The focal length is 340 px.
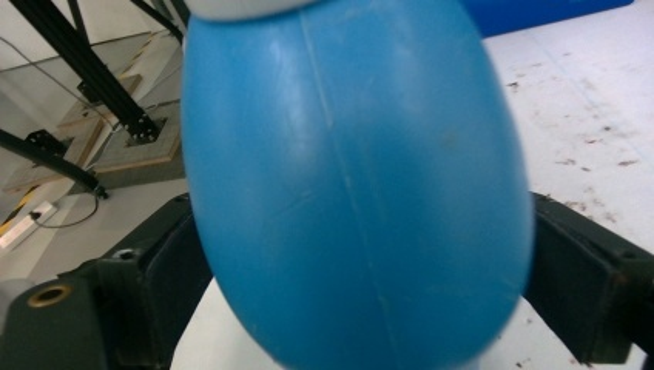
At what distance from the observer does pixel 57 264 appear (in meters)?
1.264

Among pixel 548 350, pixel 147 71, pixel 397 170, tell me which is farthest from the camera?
pixel 147 71

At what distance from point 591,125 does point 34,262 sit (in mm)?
1741

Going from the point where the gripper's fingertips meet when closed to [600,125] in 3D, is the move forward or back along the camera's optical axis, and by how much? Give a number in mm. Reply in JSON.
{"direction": "forward", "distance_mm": 114}

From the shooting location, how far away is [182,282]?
0.244 feet

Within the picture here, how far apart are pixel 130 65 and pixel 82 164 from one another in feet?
3.558

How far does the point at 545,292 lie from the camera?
78 mm

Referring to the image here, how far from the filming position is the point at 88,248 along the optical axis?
4.178 ft

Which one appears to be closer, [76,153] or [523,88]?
[523,88]

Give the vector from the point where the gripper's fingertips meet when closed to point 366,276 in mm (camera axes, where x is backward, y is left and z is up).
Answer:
(58, 2, -7)

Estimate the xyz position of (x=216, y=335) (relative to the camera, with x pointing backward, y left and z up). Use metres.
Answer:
(-0.200, 0.065, -0.090)

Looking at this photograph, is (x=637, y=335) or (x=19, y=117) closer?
(x=637, y=335)

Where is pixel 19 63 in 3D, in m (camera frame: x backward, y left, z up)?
(-2.852, 2.623, 1.045)

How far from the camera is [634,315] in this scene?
0.062 m

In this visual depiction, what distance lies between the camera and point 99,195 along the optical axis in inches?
57.07

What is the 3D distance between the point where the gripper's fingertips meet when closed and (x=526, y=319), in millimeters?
119

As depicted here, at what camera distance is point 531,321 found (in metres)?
0.163

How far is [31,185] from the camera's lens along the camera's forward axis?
1701mm

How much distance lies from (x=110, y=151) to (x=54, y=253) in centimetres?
56.0

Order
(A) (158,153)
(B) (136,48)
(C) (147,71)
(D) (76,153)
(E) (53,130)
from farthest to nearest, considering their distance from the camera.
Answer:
(B) (136,48) > (C) (147,71) > (E) (53,130) > (D) (76,153) > (A) (158,153)

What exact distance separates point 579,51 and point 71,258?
1586 millimetres

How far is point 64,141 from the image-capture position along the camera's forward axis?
1.877 metres

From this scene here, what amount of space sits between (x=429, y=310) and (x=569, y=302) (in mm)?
37

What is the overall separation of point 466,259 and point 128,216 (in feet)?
4.996

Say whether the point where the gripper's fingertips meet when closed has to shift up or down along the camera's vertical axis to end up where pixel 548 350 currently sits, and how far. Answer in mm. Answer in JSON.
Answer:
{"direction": "down", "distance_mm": 68}

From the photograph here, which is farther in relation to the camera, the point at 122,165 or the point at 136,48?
the point at 136,48

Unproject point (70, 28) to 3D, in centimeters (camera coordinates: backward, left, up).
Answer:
(-133.6, 102.7, 63.3)
